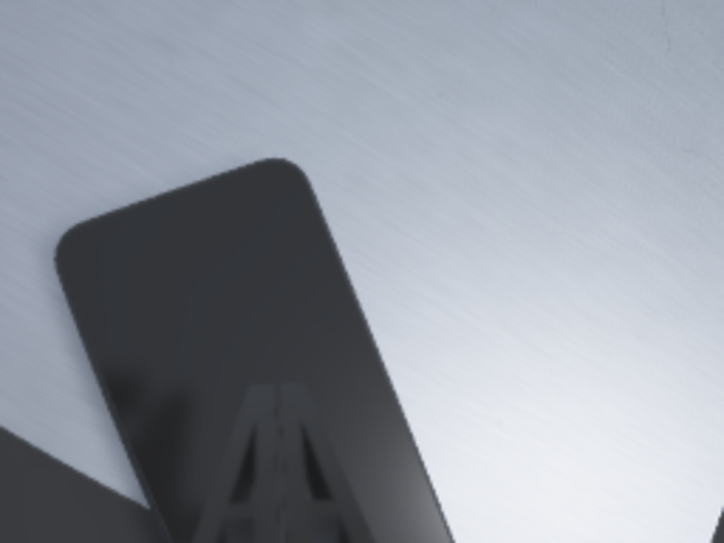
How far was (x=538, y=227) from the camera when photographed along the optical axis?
9.44 inches

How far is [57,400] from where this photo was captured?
0.18m

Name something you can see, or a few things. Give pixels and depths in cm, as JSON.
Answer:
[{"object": "phone", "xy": [227, 323], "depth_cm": 19.3}]

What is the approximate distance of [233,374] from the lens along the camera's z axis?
192 millimetres

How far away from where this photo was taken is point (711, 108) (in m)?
0.28

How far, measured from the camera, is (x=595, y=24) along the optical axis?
0.869 feet

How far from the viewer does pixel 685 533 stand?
0.795 feet

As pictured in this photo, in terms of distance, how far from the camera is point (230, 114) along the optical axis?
0.21 m

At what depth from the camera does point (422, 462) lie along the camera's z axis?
0.677 feet
